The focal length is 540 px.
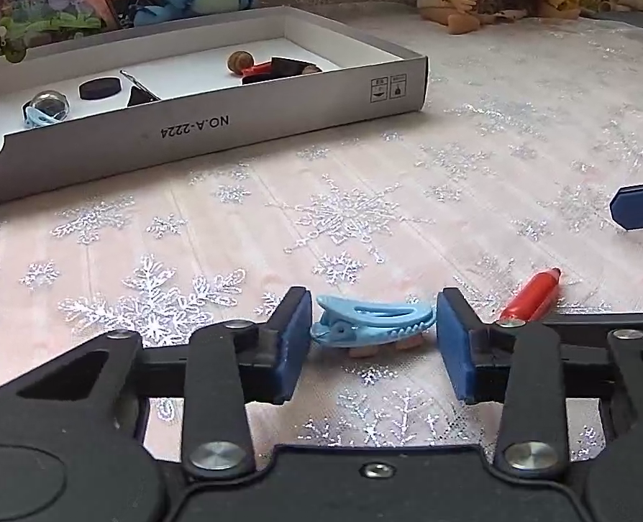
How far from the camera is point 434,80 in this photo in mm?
386

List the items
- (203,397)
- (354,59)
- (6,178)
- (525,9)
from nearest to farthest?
(203,397), (6,178), (354,59), (525,9)

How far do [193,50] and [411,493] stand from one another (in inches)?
18.57

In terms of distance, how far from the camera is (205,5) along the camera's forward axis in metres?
0.46

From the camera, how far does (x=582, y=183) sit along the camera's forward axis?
0.834 feet

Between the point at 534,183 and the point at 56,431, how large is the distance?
0.809ft

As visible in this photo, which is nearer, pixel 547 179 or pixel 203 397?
pixel 203 397

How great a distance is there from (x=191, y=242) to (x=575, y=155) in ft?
0.71

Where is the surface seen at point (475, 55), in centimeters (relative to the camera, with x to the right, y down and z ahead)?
(13.8, -18.3, 44.3)

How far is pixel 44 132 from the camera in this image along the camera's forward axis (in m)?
0.23

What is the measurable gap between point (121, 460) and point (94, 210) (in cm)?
19.9

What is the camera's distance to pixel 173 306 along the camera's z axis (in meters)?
0.19

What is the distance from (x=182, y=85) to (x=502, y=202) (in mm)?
256

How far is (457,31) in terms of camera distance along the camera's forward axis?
0.53 metres

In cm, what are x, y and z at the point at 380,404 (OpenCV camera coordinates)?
(1.6, 4.1, 15.0)

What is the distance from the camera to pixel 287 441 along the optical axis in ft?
0.46

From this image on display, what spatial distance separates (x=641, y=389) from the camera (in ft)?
0.24

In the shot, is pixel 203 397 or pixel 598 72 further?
pixel 598 72

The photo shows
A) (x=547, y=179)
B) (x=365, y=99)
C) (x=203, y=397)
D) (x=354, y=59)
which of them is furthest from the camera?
(x=354, y=59)

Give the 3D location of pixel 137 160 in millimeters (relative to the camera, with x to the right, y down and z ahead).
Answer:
(-96, -49, 264)

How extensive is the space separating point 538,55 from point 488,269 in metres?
0.35

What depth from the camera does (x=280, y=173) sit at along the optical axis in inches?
10.35

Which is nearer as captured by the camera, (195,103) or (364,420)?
(364,420)
